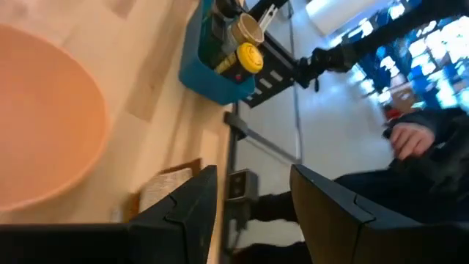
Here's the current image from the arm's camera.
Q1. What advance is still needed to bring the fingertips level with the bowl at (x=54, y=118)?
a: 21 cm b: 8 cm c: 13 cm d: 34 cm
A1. c: 13 cm

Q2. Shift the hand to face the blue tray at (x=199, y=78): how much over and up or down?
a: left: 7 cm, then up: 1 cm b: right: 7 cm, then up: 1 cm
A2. a: left: 7 cm, then up: 1 cm

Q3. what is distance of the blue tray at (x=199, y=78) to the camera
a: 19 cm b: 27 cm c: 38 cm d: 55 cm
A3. c: 38 cm

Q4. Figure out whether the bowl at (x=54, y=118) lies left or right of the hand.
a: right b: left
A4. b: left

